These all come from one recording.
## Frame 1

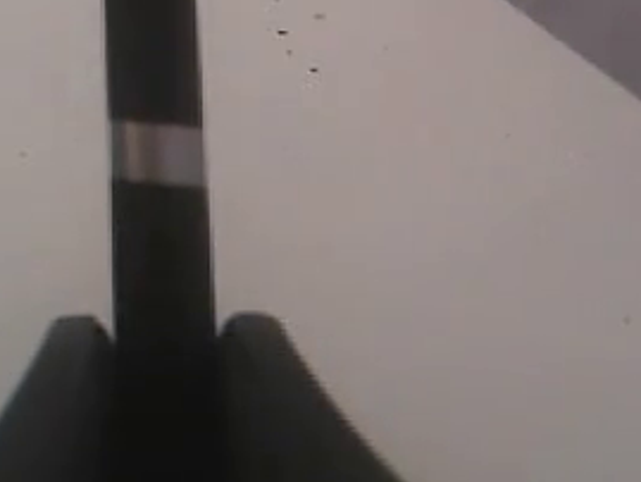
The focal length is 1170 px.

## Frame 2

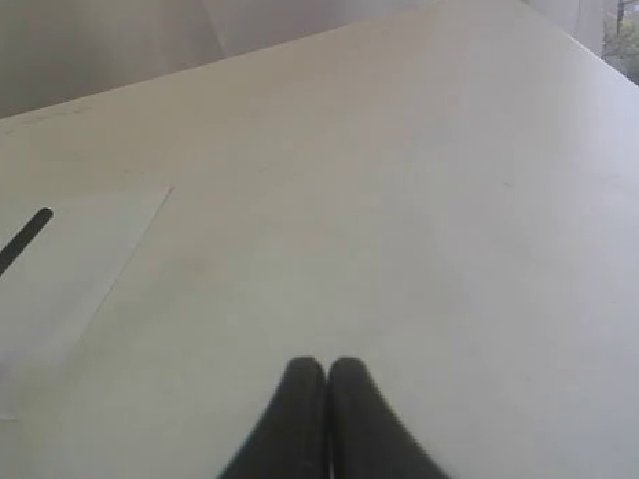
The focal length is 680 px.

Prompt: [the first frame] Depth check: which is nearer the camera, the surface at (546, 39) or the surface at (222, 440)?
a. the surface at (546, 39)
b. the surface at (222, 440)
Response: b

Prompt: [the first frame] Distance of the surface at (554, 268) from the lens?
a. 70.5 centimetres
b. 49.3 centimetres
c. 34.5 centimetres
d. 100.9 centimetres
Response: c

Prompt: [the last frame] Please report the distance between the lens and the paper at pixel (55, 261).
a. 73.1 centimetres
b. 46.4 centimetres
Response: b

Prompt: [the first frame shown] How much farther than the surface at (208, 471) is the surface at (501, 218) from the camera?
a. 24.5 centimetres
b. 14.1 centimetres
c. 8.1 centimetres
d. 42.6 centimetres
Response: a

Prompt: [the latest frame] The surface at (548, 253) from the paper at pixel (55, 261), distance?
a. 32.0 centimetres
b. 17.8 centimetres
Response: a

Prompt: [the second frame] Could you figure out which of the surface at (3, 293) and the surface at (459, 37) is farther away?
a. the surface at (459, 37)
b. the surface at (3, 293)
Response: a

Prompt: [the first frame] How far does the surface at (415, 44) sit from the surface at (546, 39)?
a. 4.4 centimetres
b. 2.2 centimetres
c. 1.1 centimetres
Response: a

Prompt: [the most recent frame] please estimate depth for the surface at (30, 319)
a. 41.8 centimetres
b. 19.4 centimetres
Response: a

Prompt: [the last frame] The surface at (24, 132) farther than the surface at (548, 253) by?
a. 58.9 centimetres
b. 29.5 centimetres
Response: b

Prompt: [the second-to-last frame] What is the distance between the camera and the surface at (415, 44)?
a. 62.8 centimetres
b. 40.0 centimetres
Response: b

